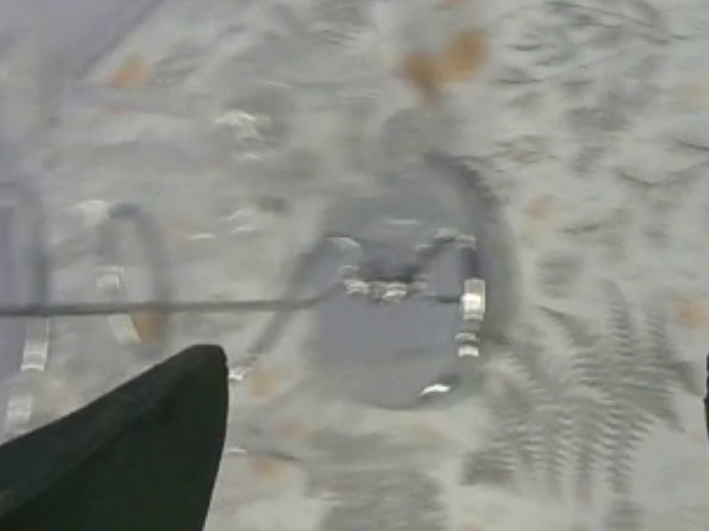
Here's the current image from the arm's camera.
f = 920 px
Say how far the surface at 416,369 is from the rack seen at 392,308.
approx. 3.7 cm
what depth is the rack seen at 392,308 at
approx. 51.0 cm
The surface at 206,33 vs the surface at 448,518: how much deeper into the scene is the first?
approx. 19.7 cm
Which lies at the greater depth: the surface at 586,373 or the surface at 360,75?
the surface at 360,75
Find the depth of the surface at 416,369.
approx. 49.7 cm
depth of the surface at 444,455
approx. 50.4 cm
